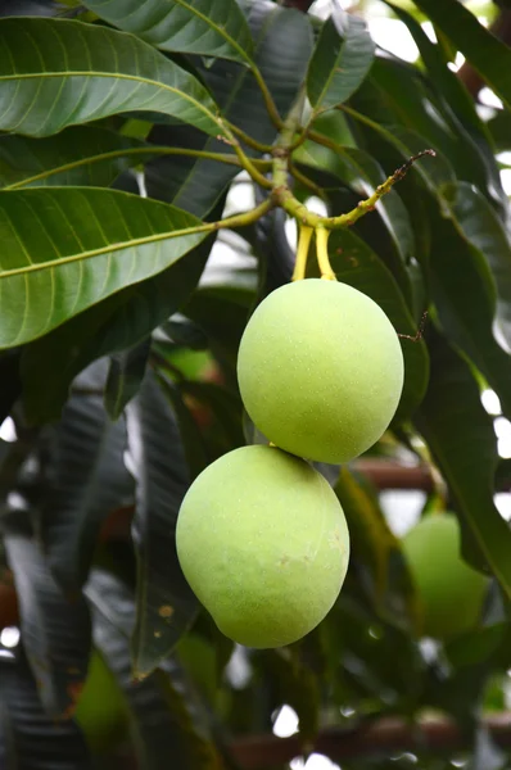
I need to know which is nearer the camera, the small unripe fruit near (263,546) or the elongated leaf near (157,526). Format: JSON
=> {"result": "small unripe fruit"}
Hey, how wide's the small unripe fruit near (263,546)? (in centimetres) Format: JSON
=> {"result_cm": 8.4}
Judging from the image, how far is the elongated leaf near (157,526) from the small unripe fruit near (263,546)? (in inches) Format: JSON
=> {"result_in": 10.4}
